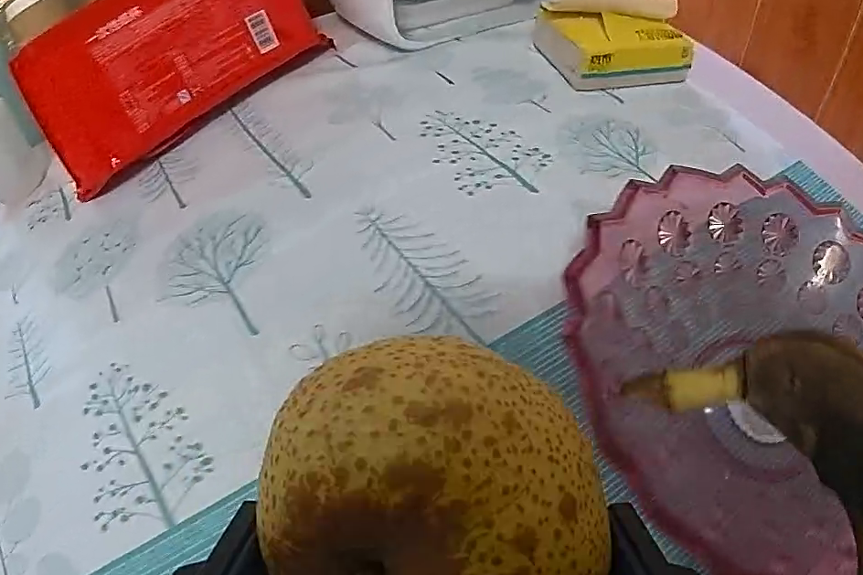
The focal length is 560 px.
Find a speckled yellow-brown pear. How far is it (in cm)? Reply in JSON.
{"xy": [432, 516], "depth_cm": 8.0}
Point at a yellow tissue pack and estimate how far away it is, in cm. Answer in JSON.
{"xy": [616, 41], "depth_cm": 43.5}
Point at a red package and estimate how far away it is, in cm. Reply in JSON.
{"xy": [158, 51], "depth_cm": 38.8}
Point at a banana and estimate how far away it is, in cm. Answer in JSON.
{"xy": [825, 406], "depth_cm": 10.7}
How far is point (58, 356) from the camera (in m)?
0.343
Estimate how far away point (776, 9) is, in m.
1.306
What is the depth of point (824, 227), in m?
0.303
